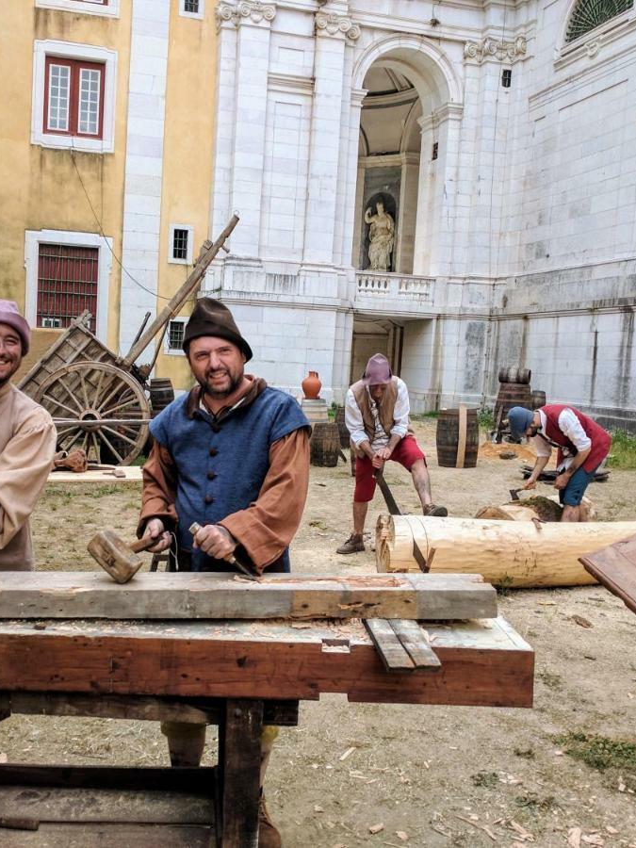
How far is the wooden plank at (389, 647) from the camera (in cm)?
207.0
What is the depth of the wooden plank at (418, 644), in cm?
210.9
